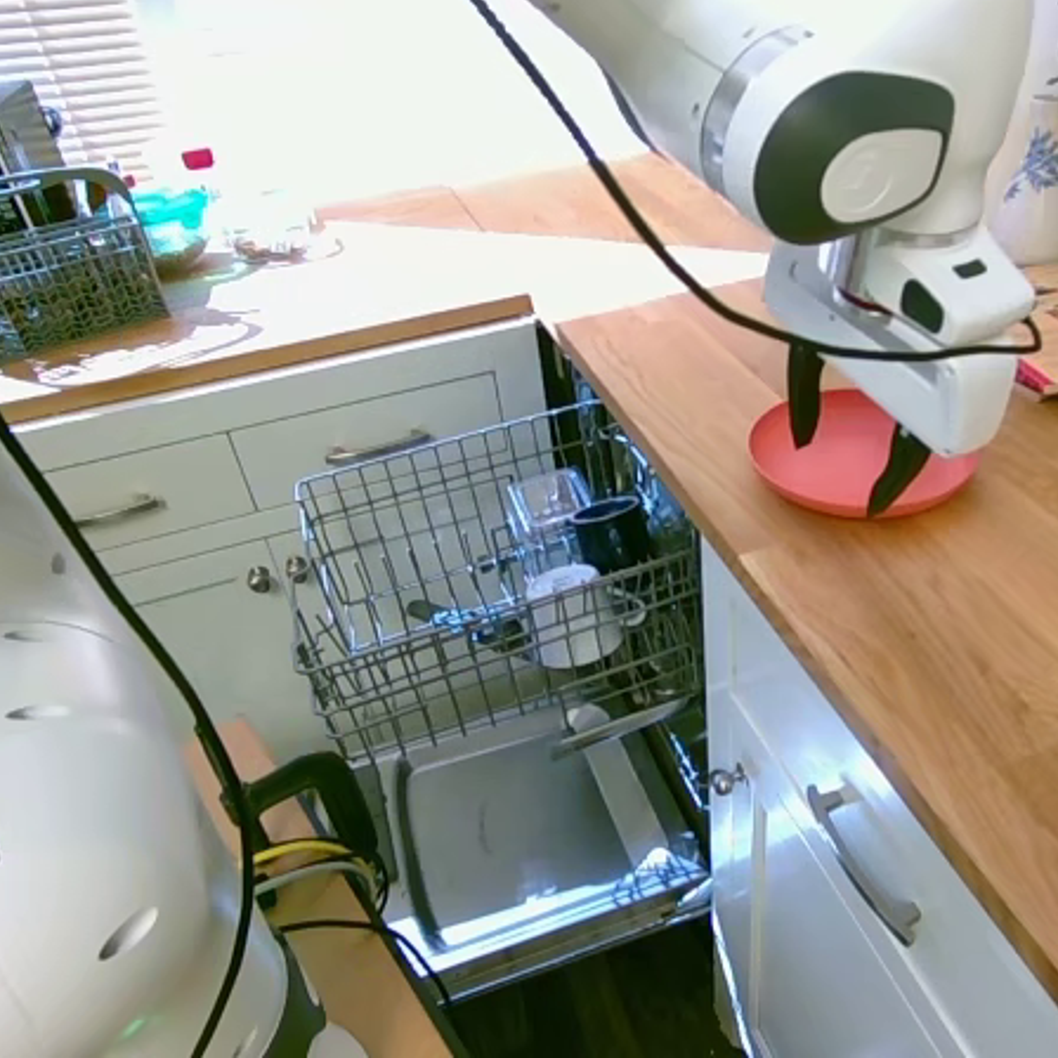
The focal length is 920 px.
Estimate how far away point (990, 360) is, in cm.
51.4
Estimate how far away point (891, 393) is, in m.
0.575
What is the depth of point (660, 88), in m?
0.480
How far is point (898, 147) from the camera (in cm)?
42.9
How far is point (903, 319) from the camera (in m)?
0.530
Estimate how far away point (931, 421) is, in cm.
55.2
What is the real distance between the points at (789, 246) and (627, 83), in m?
0.173
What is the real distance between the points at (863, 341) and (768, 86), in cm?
20.3
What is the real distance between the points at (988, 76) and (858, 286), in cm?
12.8
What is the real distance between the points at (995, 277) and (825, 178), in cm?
14.3
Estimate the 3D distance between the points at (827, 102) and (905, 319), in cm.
15.7
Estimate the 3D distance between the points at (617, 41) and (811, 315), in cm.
22.7
